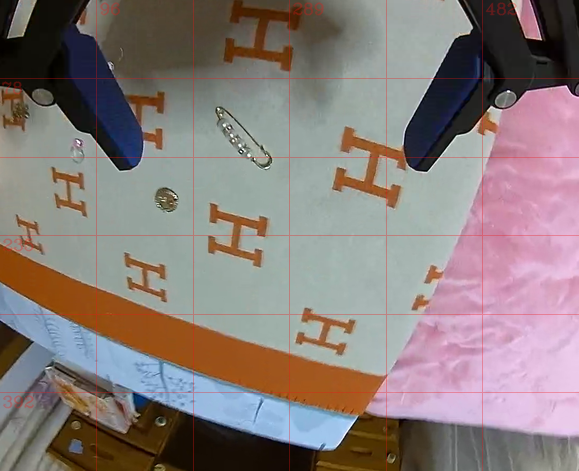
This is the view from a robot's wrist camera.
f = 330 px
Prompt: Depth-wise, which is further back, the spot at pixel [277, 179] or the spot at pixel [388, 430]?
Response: the spot at pixel [388, 430]

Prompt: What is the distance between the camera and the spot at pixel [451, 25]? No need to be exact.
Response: 0.16 meters

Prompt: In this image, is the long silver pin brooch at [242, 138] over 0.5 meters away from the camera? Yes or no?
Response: no

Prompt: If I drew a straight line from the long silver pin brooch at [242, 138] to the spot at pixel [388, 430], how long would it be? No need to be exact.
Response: 1.25 meters

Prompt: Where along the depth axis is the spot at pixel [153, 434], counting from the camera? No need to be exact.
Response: 0.85 meters

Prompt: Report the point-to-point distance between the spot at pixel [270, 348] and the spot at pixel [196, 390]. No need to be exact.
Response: 0.14 meters

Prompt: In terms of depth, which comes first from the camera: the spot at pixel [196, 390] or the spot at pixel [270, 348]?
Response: the spot at pixel [270, 348]

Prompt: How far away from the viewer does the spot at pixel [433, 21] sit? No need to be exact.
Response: 0.16 meters

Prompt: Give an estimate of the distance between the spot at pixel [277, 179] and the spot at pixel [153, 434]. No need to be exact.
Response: 1.02 meters

